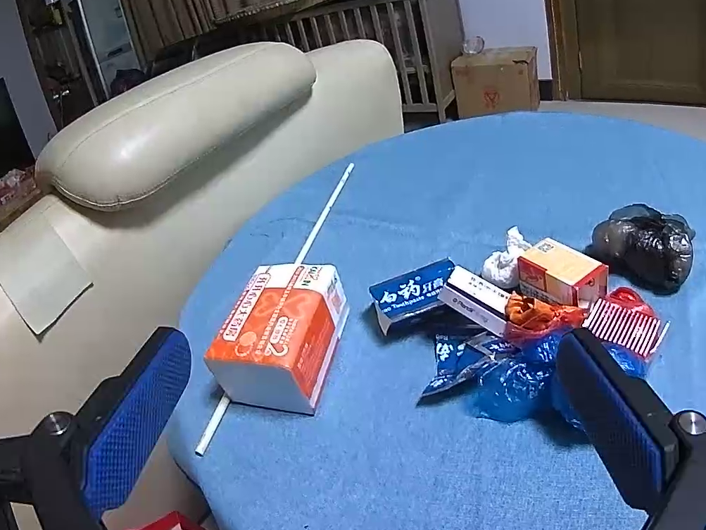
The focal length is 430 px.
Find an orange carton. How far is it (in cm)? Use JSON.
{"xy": [272, 351], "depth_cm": 34.8}
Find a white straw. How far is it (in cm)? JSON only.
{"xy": [224, 402], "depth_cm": 39.0}
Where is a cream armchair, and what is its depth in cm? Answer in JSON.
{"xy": [150, 182], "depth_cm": 54.5}
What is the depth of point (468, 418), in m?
0.328
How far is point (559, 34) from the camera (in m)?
2.319
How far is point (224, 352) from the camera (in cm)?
35.5
